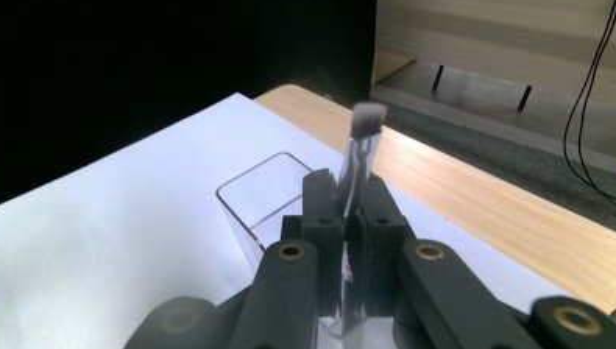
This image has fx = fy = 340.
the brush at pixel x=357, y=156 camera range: 0.076 m.
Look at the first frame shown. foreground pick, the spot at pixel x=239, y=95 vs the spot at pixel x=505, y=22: The spot at pixel x=239, y=95.
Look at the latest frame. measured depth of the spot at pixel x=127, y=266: 0.320 m.
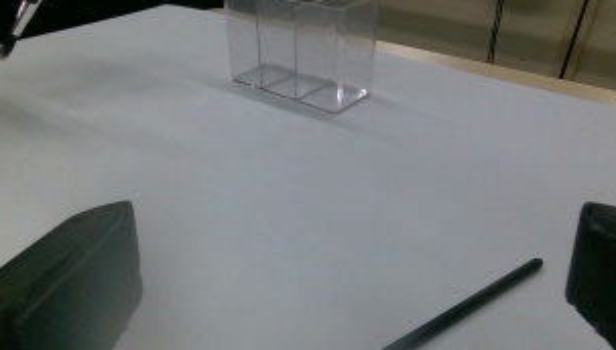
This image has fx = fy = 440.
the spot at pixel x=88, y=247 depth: 0.066 m.
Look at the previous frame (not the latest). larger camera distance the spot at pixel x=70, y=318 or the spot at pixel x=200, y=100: The spot at pixel x=200, y=100.
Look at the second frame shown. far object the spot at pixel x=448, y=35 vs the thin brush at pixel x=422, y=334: The spot at pixel x=448, y=35.
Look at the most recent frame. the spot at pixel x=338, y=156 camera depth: 0.315 m.
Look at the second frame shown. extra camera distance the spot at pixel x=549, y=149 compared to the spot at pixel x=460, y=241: 0.081 m.
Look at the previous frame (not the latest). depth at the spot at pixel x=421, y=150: 0.418 m.
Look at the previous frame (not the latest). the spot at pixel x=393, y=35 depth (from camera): 1.487 m.
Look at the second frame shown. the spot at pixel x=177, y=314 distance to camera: 0.199 m.
